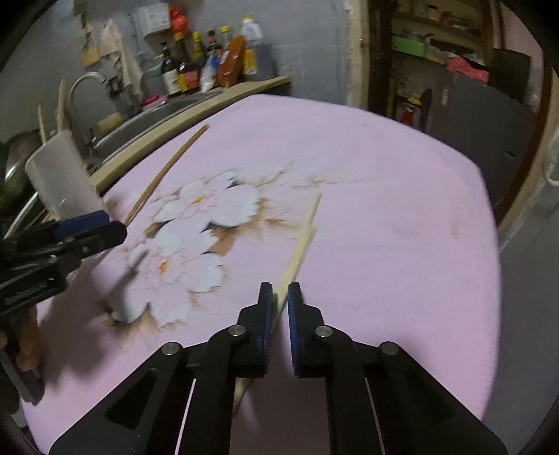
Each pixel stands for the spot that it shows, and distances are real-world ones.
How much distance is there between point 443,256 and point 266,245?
13.7 cm

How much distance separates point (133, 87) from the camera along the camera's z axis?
1.775 feet

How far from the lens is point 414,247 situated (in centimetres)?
13.6

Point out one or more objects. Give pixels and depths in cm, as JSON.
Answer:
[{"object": "pale chopstick", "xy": [303, 238], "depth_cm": 15.6}, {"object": "pink flowered tablecloth", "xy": [384, 210], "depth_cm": 16.3}]

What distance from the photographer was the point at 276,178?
20.3 cm

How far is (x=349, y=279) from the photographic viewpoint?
0.426 ft

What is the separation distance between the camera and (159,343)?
0.11 m

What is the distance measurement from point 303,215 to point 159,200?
0.16m

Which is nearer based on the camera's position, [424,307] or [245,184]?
[424,307]

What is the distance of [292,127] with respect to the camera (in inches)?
10.68

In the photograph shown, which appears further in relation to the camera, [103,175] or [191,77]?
[191,77]

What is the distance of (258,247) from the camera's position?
0.514ft

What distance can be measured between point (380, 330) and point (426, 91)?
165.8 centimetres

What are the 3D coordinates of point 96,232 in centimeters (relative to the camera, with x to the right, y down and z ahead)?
(-12.6, -0.1, 11.1)

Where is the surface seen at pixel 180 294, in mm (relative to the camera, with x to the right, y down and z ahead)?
(-68, 43, 136)

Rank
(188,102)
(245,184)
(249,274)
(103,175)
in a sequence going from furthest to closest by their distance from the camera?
1. (188,102)
2. (103,175)
3. (245,184)
4. (249,274)

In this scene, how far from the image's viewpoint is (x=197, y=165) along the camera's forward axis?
0.24 meters

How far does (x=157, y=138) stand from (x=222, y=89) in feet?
1.15
